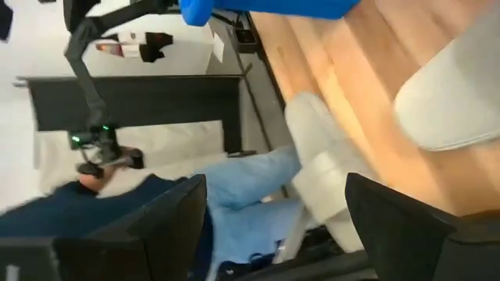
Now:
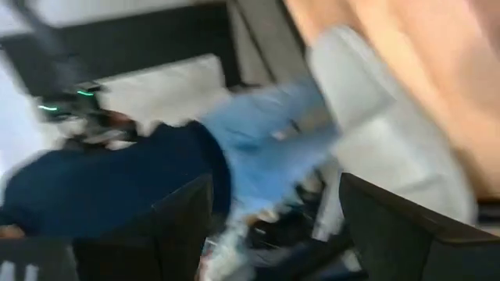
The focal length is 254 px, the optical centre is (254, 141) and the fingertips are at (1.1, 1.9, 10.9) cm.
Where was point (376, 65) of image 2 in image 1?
[330, 121]
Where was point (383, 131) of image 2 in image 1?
[328, 164]
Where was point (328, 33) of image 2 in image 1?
[299, 95]
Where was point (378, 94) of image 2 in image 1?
[328, 140]
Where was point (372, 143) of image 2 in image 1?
[320, 174]
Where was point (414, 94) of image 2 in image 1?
[355, 143]
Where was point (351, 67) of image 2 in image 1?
[311, 120]
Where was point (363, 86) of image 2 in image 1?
[318, 133]
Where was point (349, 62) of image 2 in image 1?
[310, 115]
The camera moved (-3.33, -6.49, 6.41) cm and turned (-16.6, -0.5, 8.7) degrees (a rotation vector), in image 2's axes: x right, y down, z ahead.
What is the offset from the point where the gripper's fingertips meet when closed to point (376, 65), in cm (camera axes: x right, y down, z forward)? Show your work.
Same point in image 1: (330, 121)
Lens distortion: small
With the camera's turn undone = (330, 121) rotated by (16.6, 0.5, -8.7) degrees = (328, 30)
Shift in x = 328 - 376 = -48 px
Pixels from centre = 328 - 254 = 74 px
Depth = (focal length * move right - pixels from centre * move ahead) / shift = (254 * (-3.33) - 74 * 6.41) / (-48) = (-845.82 - 474.34) / (-48) = -1320.16 / (-48) = 27.5 cm
Right of the camera ≈ 13.4 cm
Down from the camera ≈ -8.2 cm
From the fingertips = (right, down, depth) - fingertips = (13.4, -8.2, 27.5) - (1.1, 1.9, 10.9) = (12.3, -10.1, 16.6) cm
Would the fingertips close on that exact spot? no
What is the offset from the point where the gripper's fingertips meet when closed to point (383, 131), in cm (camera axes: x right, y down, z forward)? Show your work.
Same point in image 1: (328, 164)
Lens distortion: small
With the camera's turn undone = (328, 164) rotated by (16.6, 0.5, -8.7) degrees = (329, 78)
Shift in x = 329 - 383 = -54 px
Pixels from centre = 329 - 254 = 75 px
Depth = (focal length * move right - pixels from centre * move ahead) / shift = (254 * (-3.33) - 75 * 6.41) / (-54) = (-845.82 - 480.75) / (-54) = -1326.57 / (-54) = 24.6 cm
Right of the camera ≈ 12.7 cm
Down from the camera ≈ -0.9 cm
From the fingertips = (right, down, depth) - fingertips = (12.7, -0.9, 24.6) - (1.1, 1.9, 10.9) = (11.6, -2.8, 13.7) cm
Would the fingertips close on that exact spot? no
